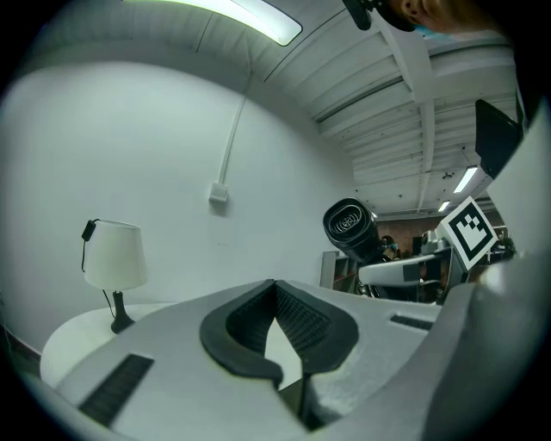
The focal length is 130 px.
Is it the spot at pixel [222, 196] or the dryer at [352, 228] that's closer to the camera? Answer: The closer one is the dryer at [352, 228].
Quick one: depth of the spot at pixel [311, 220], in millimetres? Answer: Maybe 1127mm.
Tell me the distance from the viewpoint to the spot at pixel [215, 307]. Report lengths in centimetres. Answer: The camera is 6cm from the spot at pixel [215, 307].
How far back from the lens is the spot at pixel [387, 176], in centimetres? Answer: Around 223cm.
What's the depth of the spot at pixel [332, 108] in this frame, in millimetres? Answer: Looks like 1164mm.
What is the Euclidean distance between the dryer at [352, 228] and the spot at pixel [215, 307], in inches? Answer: It comes to 6in.
